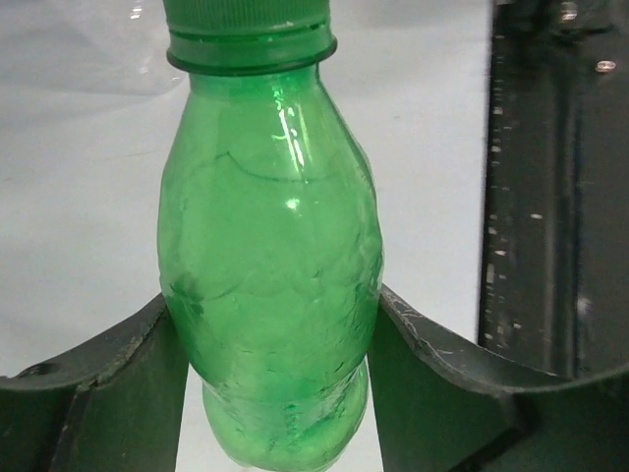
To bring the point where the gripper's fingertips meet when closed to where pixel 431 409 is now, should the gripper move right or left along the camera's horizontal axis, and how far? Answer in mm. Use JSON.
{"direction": "right", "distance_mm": 33}

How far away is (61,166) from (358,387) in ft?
1.37

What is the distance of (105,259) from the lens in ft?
1.27

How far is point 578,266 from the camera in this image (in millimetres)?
316

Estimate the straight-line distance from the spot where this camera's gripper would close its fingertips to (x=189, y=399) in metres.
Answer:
0.25

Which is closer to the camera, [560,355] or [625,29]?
[560,355]

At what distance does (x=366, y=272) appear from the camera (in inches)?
3.91

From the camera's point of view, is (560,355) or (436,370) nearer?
(436,370)

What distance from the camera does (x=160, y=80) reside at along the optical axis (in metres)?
0.42

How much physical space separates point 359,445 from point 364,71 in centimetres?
31.3

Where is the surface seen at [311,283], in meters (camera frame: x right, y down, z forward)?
(-0.001, 0.010, 0.090)

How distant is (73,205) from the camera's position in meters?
0.41

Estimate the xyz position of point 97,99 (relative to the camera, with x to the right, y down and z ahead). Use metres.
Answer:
(-0.227, -0.142, 0.427)

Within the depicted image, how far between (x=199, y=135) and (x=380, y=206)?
0.920 feet

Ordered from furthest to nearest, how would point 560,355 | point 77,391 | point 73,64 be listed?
point 73,64 → point 560,355 → point 77,391

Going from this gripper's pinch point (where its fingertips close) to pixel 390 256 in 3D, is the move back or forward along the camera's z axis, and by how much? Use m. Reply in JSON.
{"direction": "forward", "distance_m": 0.196}

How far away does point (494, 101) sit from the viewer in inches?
13.95

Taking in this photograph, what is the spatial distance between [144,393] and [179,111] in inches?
14.42

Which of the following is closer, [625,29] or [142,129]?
[625,29]

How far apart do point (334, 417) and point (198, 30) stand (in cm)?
10.5

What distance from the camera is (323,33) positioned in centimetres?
8.1

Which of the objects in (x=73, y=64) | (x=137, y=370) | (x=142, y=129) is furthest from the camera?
(x=73, y=64)

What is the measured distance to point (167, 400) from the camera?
0.10 m

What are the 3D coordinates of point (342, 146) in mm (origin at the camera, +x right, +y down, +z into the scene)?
(6, -19, 90)

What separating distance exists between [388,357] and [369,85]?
31.5 centimetres

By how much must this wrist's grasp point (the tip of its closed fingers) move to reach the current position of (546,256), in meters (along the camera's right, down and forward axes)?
(0.183, -0.003, 0.173)

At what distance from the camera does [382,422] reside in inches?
4.69
